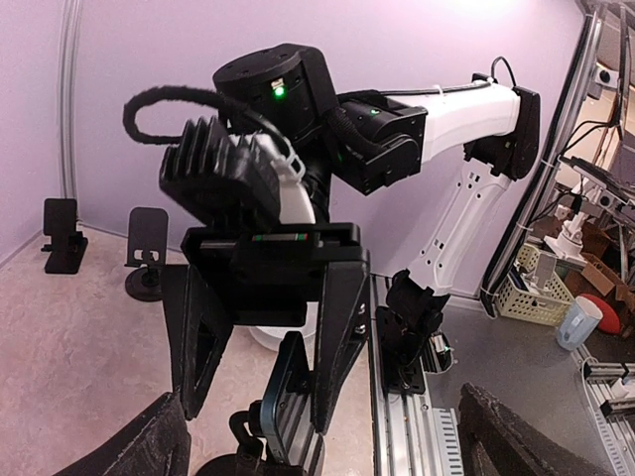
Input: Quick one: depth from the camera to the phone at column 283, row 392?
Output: 16.0 centimeters
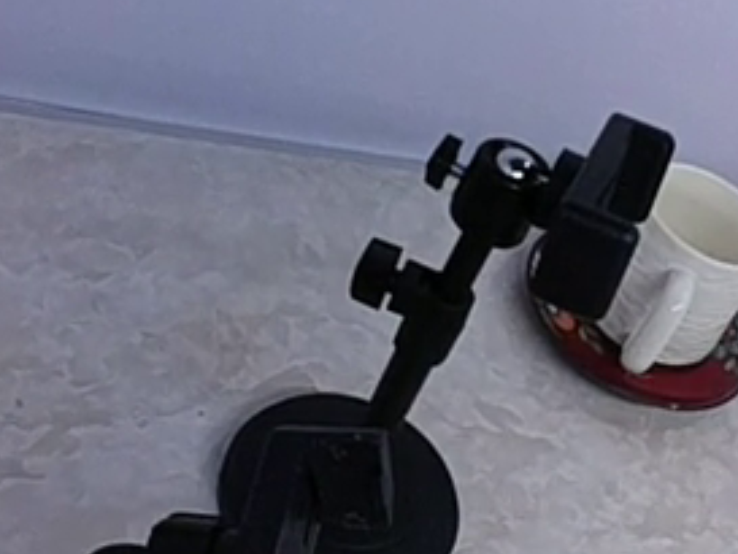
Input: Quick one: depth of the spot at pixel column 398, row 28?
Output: 58.5 centimeters
